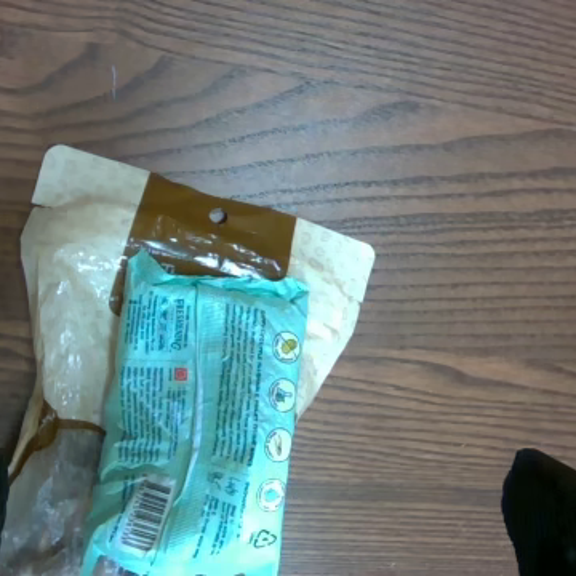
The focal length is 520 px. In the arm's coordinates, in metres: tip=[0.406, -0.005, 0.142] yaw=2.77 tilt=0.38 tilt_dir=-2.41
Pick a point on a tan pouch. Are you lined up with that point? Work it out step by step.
Tan pouch: at (79, 304)
Spot straight below the gripper: (196, 343)
Gap right in the picture ≈ -0.045 m
Gap up in the picture ≈ 0.013 m
Picture right, in the arm's axes = (cos(yaw), sin(yaw)) = (cos(2.77), sin(2.77)) = (-0.932, 0.363)
Picture up, in the arm's axes = (-sin(yaw), cos(yaw)) = (-0.363, -0.932)
Move = gap right × picture right + gap up × picture up = -0.045 × (-0.932, 0.363) + 0.013 × (-0.363, -0.932) = (0.037, -0.028) m
Target = tip + move = (0.406, -0.005) + (0.037, -0.028) = (0.443, -0.033) m
Distance to move = √(0.037² + (-0.028)²) = 0.046 m
Lined up (within 0.02 m)? 0.046 ≥ 0.02, so no
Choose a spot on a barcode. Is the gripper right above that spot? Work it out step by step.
Barcode: at (152, 512)
Spot straight below the gripper: (196, 343)
Gap right in the picture ≈ -0.017 m
Gap up in the picture ≈ -0.064 m
Picture right, in the arm's axes = (cos(yaw), sin(yaw)) = (cos(2.77), sin(2.77)) = (-0.932, 0.363)
Picture up, in the arm's axes = (-sin(yaw), cos(yaw)) = (-0.363, -0.932)
Move = gap right × picture right + gap up × picture up = -0.017 × (-0.932, 0.363) + (-0.064) × (-0.363, -0.932) = (0.039, 0.053) m
Target = tip + move = (0.406, -0.005) + (0.039, 0.053) = (0.445, 0.048) m
Distance to move = √(0.039² + 0.053²) = 0.066 m
Lined up (within 0.02 m)? 0.066 ≥ 0.02, so no
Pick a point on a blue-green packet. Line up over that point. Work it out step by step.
Blue-green packet: at (200, 402)
Spot straight below the gripper: (196, 343)
Gap right in the picture ≈ 0.001 m
Gap up in the picture ≈ -0.023 m
Picture right, in the arm's axes = (cos(yaw), sin(yaw)) = (cos(2.77), sin(2.77)) = (-0.932, 0.363)
Picture up, in the arm's axes = (-sin(yaw), cos(yaw)) = (-0.363, -0.932)
Move = gap right × picture right + gap up × picture up = 0.001 × (-0.932, 0.363) + (-0.023) × (-0.363, -0.932) = (0.007, 0.022) m
Target = tip + move = (0.406, -0.005) + (0.007, 0.022) = (0.413, 0.017) m
Distance to move = √(0.007² + 0.022²) = 0.023 m
Lined up already (within 0.02 m)? 0.023 ≥ 0.02, so no
